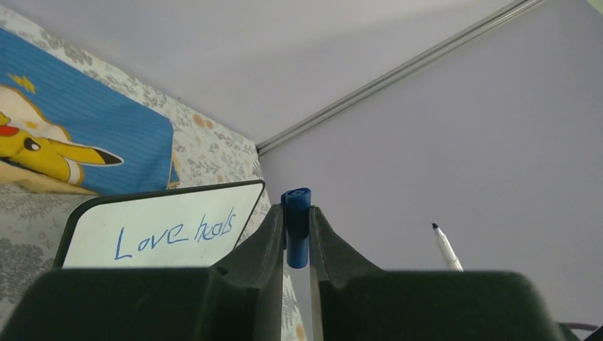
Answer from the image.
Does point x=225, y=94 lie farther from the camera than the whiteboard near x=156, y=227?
Yes.
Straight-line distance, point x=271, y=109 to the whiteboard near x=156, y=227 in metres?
roughly 0.613 m
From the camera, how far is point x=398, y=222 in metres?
It's 0.808 m away.
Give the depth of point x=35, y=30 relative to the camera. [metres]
That's 0.485 m.
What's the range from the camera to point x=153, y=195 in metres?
0.303 m, roughly.
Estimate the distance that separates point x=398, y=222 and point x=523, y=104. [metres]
approx 0.419 m
